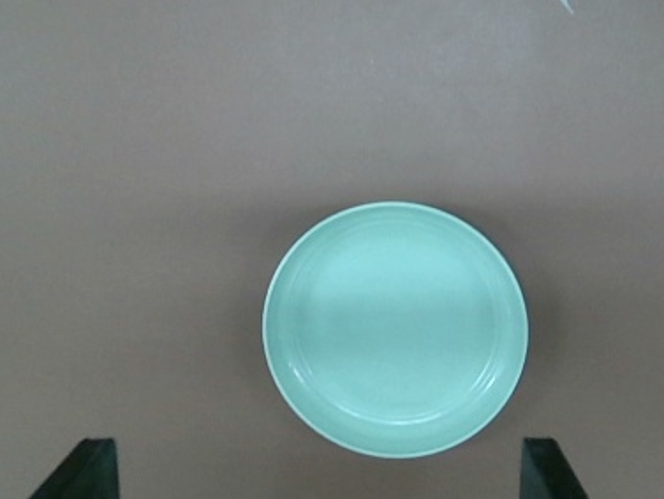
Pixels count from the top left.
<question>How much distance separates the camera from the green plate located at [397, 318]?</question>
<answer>532 mm</answer>
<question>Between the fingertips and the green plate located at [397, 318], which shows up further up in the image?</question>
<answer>the green plate located at [397, 318]</answer>
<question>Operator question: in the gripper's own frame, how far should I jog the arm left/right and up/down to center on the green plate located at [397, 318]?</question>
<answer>right: 35 mm, down: 66 mm</answer>
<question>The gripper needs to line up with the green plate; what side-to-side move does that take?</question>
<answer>right: 35 mm</answer>
